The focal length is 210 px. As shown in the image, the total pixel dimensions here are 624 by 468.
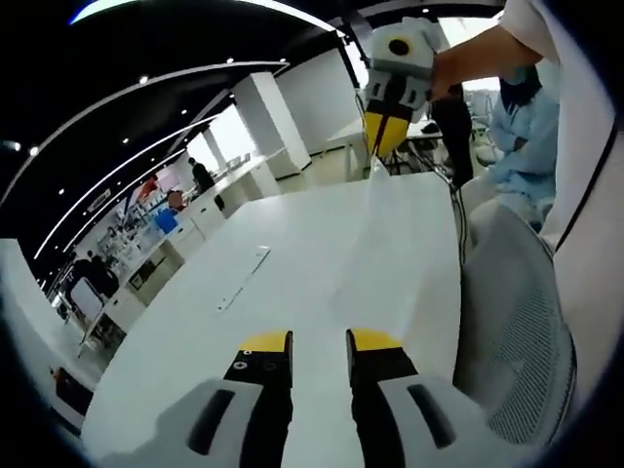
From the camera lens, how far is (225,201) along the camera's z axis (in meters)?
3.420

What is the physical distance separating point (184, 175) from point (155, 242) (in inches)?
165.75

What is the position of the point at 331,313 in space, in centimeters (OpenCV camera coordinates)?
(2.8, 16.1, 40.1)

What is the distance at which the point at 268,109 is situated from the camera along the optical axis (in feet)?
11.945

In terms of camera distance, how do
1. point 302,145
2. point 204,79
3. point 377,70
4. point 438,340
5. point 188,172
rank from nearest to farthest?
1. point 377,70
2. point 438,340
3. point 204,79
4. point 302,145
5. point 188,172

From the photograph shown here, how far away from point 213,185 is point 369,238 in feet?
13.839

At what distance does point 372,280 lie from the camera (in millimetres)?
428

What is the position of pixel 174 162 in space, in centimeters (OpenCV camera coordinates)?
(-454.7, -228.6, 511.3)

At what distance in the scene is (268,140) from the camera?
4099 mm

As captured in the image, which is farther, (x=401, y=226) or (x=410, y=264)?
(x=401, y=226)

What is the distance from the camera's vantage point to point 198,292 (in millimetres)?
654

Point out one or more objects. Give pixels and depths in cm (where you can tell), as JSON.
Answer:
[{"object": "zip bag", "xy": [382, 210], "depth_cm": 62.7}, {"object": "long thin strip", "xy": [244, 278], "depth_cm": 62.1}, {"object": "grey mesh chair", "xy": [512, 331]}]

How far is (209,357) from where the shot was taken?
39.6cm

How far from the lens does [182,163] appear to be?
528.9cm

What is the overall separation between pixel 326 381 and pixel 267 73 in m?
5.261

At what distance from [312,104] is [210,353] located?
5.097 metres

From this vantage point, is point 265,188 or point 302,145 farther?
point 302,145

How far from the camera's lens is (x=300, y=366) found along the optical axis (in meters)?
0.323
